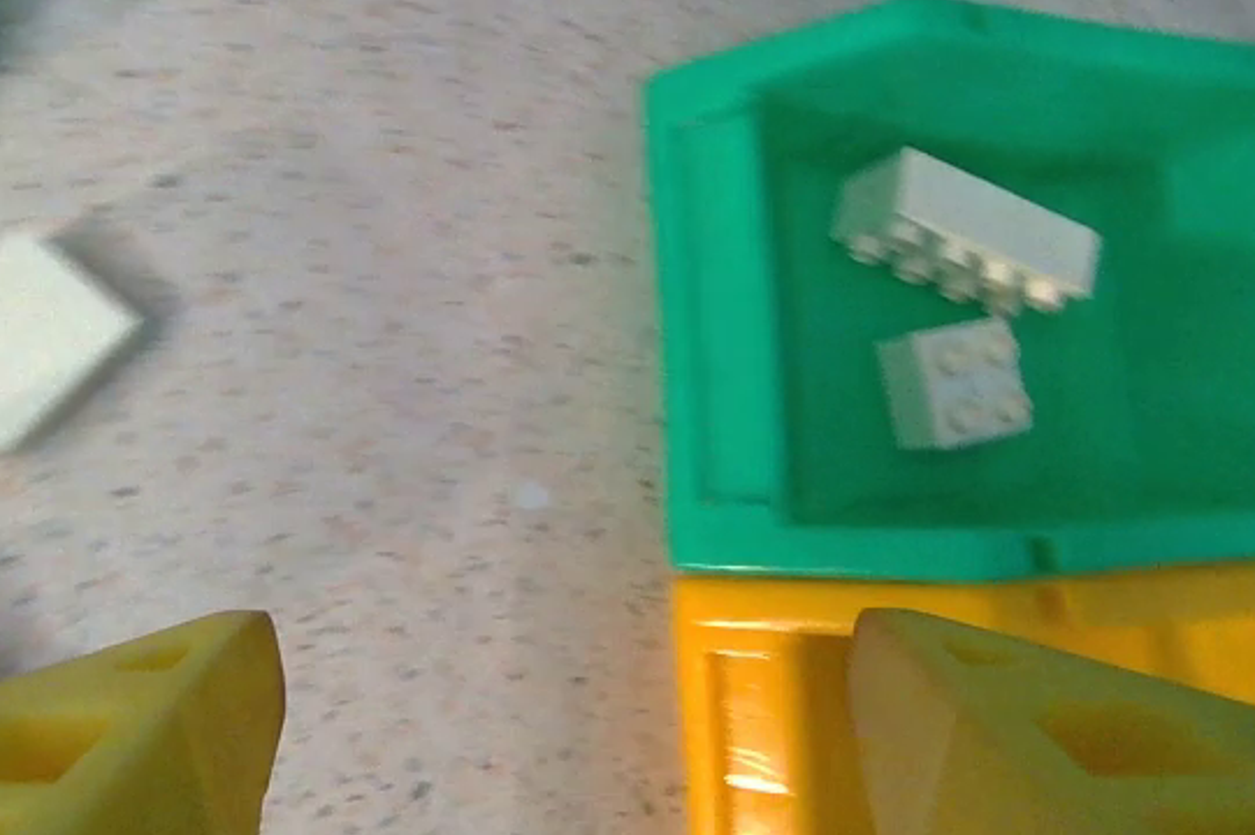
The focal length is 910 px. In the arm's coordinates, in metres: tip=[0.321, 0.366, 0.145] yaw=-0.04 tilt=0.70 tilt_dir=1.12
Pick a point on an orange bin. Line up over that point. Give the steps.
Orange bin: pixel (778, 727)
Where the gripper would land: (386, 558)
Error right in the image ≈ 0.077 m
Error up in the image ≈ -0.034 m
Image right, in the arm's axes = (cos(yaw), sin(yaw)) = (cos(-0.04), sin(-0.04)) = (0.999, -0.040)
Image up, in the arm's axes = (-sin(yaw), cos(yaw)) = (0.040, 0.999)
Move = error right × image right + error up × image up = 0.077 × (0.999, -0.040) + (-0.034) × (0.040, 0.999) = (0.076, -0.037) m
New position = tip + move = (0.321, 0.366) + (0.076, -0.037) = (0.397, 0.329) m
Distance to move = √(0.076² + (-0.037)²) = 0.085 m
Lined up to begin with (within 0.02 m)? 0.085 ≥ 0.02, so no
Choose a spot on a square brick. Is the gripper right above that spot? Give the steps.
Square brick: pixel (954, 386)
Where the gripper would land: (386, 558)
Error right in the image ≈ 0.148 m
Error up in the image ≈ 0.042 m
Image right, in the arm's axes = (cos(yaw), sin(yaw)) = (cos(-0.04), sin(-0.04)) = (0.999, -0.040)
Image up, in the arm's axes = (-sin(yaw), cos(yaw)) = (0.040, 0.999)
Move = error right × image right + error up × image up = 0.148 × (0.999, -0.040) + 0.042 × (0.040, 0.999) = (0.150, 0.036) m
New position = tip + move = (0.321, 0.366) + (0.150, 0.036) = (0.471, 0.402) m
Distance to move = √(0.150² + 0.036²) = 0.154 m
Lined up (within 0.02 m)? 0.154 ≥ 0.02, so no
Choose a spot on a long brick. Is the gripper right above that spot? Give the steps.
Long brick: pixel (966, 228)
Where the gripper would land: (386, 558)
Error right in the image ≈ 0.145 m
Error up in the image ≈ 0.083 m
Image right, in the arm's axes = (cos(yaw), sin(yaw)) = (cos(-0.04), sin(-0.04)) = (0.999, -0.040)
Image up, in the arm's axes = (-sin(yaw), cos(yaw)) = (0.040, 0.999)
Move = error right × image right + error up × image up = 0.145 × (0.999, -0.040) + 0.083 × (0.040, 0.999) = (0.148, 0.077) m
New position = tip + move = (0.321, 0.366) + (0.148, 0.077) = (0.469, 0.443) m
Distance to move = √(0.148² + 0.077²) = 0.167 m
Lined up (within 0.02 m)? 0.167 ≥ 0.02, so no
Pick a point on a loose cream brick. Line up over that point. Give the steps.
Loose cream brick: pixel (10, 339)
Where the gripper would land: (386, 558)
Error right in the image ≈ -0.081 m
Error up in the image ≈ 0.048 m
Image right, in the arm's axes = (cos(yaw), sin(yaw)) = (cos(-0.04), sin(-0.04)) = (0.999, -0.040)
Image up, in the arm's axes = (-sin(yaw), cos(yaw)) = (0.040, 0.999)
Move = error right × image right + error up × image up = -0.081 × (0.999, -0.040) + 0.048 × (0.040, 0.999) = (-0.079, 0.051) m
New position = tip + move = (0.321, 0.366) + (-0.079, 0.051) = (0.242, 0.417) m
Distance to move = √((-0.079)² + 0.051²) = 0.094 m
Lined up to begin with (within 0.02 m)? 0.094 ≥ 0.02, so no
